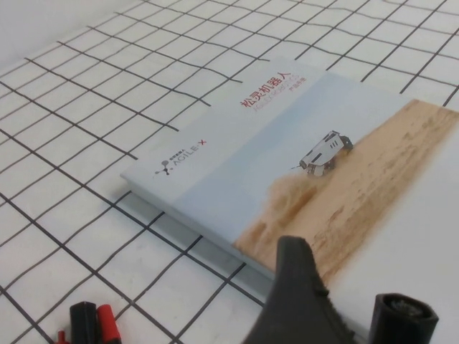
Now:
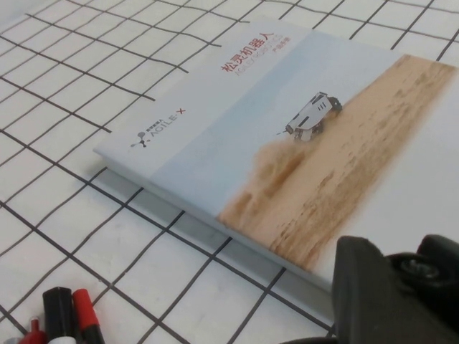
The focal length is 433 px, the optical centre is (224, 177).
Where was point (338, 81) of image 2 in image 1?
[349, 121]
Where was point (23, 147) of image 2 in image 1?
[53, 168]
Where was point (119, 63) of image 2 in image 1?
[145, 93]
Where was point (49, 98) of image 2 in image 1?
[78, 123]
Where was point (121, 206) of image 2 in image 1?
[143, 228]
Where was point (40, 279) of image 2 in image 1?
[67, 293]
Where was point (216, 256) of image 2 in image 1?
[231, 280]
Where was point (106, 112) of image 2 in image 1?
[132, 139]
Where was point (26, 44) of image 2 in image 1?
[57, 71]
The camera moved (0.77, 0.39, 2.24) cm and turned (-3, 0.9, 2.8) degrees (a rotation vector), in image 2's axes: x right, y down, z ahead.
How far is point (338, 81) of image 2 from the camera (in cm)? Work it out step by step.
In image 1: (349, 121)
Lens distortion: small
With the camera's turn undone = (349, 121) rotated by (3, -0.9, -2.8) degrees = (339, 92)
Shift in y = 92 − 81 = 11 px
Pixels from centre = 92 − 177 = -85 px
Depth = (focal length × move down − pixels from centre × move ahead) ÷ shift = (433 × 0.39 − (-85) × 2.24) ÷ 11 = (168.87 − (-190.4)) ÷ 11 = 359.27 ÷ 11 = 32.7 cm
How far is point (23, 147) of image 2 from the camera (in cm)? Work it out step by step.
In image 1: (53, 168)
Lens distortion: small
With the camera's turn undone = (53, 168) rotated by (3, -0.9, -2.8) degrees = (44, 154)
Shift in x = 44 − 23 = 21 px
Pixels from centre = 44 − 224 = -180 px
Depth = (focal length × move right − pixels from centre × move ahead) ÷ shift = (433 × 0.77 − (-180) × 2.24) ÷ 21 = (333.41 − (-403.2)) ÷ 21 = 736.61 ÷ 21 = 35.1 cm
